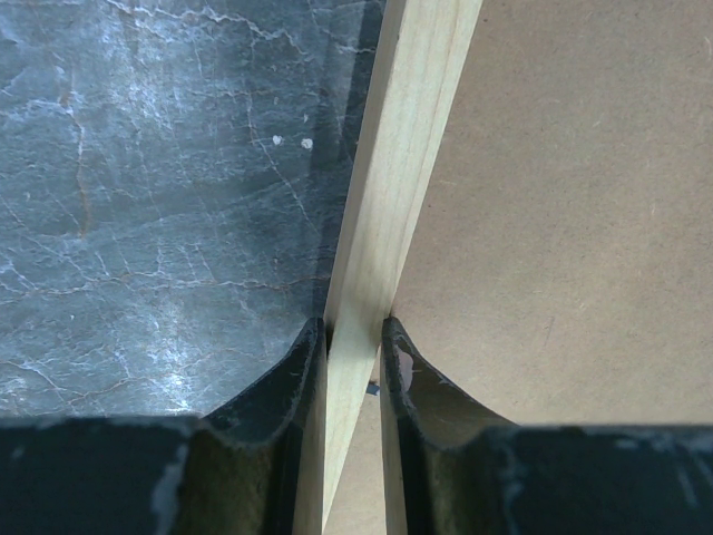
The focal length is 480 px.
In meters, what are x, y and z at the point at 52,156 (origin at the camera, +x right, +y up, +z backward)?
(-0.070, 0.026, -0.111)

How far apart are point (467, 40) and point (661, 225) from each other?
0.095 metres

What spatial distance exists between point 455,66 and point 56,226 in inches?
4.08

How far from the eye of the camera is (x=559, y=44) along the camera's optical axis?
109 millimetres

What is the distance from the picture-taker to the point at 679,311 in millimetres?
175

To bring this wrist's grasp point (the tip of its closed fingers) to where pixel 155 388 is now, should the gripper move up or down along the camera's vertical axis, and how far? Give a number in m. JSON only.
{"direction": "down", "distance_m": 0.022}

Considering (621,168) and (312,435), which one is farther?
(621,168)

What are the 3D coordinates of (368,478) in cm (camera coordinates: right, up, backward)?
(0.5, -9.4, -21.2)

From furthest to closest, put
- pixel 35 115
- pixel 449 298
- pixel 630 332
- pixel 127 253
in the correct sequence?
pixel 630 332, pixel 449 298, pixel 127 253, pixel 35 115

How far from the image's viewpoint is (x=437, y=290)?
0.490 feet

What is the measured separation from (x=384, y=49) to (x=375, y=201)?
0.110 feet

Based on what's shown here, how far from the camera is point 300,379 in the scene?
95 millimetres

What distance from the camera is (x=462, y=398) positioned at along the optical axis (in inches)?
3.35

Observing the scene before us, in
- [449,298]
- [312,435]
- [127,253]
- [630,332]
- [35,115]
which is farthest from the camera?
[630,332]

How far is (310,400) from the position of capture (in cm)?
8.5

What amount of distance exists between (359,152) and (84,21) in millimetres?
63

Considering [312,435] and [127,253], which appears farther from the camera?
[127,253]

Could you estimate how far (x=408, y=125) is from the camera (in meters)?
0.106

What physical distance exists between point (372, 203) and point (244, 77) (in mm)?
41

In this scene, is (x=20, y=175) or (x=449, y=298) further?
(x=449, y=298)

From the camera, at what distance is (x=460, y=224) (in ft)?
0.445

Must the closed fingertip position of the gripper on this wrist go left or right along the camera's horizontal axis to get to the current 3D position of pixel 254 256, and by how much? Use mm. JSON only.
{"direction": "left", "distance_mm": 28}

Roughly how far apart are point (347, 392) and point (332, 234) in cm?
5.4

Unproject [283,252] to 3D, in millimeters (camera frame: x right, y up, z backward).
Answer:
(-21, 4, -137)

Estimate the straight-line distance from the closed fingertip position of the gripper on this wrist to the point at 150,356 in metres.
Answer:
0.065

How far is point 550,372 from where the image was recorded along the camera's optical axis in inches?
7.26

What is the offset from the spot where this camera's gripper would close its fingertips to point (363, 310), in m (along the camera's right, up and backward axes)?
(0.003, 0.007, 0.013)
